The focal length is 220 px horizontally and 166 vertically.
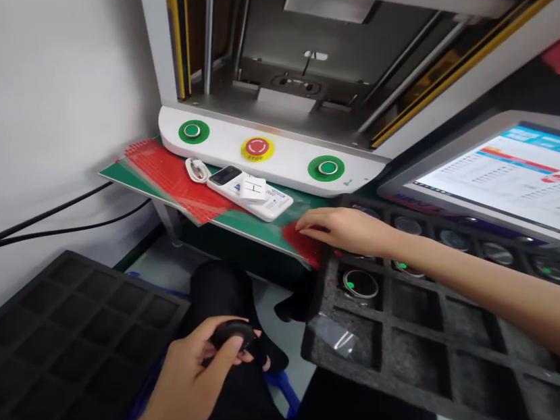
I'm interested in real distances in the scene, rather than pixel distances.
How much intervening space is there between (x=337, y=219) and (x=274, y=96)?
0.316 metres

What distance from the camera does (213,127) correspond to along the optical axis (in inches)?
14.24

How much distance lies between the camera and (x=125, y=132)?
34.7cm

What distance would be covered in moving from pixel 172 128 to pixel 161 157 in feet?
0.244

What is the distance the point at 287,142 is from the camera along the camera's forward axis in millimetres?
380

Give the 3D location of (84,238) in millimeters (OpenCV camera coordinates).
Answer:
(-495, 100, 452)

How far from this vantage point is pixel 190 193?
34.9cm

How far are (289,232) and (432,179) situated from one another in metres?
0.244

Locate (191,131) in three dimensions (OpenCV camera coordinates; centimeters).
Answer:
(-15.6, -18.6, 34.8)

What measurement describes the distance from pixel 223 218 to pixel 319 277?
0.577ft

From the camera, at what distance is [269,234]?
0.353 meters

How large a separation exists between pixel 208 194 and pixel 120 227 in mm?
429

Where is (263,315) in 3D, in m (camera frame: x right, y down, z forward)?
(-0.069, 0.500, 0.807)

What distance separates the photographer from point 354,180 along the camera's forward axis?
0.406m

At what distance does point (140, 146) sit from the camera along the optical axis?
1.244ft

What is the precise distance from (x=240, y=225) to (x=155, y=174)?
20.1 cm

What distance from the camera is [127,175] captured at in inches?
13.14

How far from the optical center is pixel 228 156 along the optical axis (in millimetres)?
371
